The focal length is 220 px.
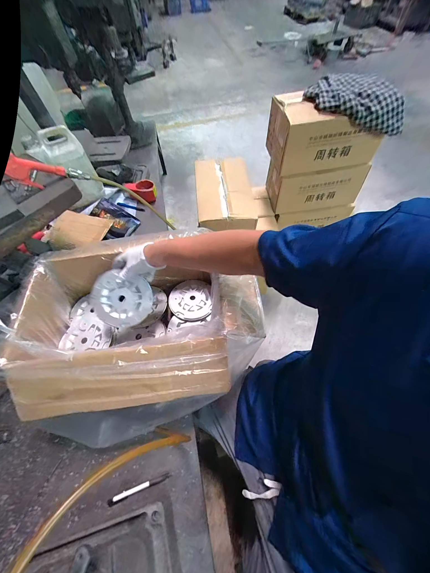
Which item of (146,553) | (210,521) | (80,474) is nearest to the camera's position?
(146,553)

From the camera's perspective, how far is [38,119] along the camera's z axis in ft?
3.40

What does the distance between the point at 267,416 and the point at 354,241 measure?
409 mm

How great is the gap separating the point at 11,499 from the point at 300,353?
73.6 centimetres

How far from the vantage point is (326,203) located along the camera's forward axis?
1.14 metres

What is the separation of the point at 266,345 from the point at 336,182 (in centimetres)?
90.4

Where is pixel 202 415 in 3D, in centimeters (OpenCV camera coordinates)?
(-3.3, 34.2, 57.5)

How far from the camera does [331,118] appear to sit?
31.32 inches

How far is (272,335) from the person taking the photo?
1265 millimetres

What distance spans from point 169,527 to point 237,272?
0.54 meters

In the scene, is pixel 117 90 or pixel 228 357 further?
pixel 117 90

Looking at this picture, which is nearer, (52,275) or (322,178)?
(52,275)

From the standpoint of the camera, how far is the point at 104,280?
0.51 m

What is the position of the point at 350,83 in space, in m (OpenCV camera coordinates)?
(0.502, -0.750, 0.808)

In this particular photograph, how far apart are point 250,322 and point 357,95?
0.93m

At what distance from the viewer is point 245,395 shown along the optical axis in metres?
0.51

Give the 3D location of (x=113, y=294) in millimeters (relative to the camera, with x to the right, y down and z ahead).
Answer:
(-242, 18, 517)

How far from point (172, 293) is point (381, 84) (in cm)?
101.5

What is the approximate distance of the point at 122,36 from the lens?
122.8 centimetres

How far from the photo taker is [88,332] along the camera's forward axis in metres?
0.58

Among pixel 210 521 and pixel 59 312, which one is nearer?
pixel 59 312

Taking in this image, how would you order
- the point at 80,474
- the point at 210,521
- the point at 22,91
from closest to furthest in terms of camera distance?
1. the point at 80,474
2. the point at 210,521
3. the point at 22,91

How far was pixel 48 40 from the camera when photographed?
2.602ft
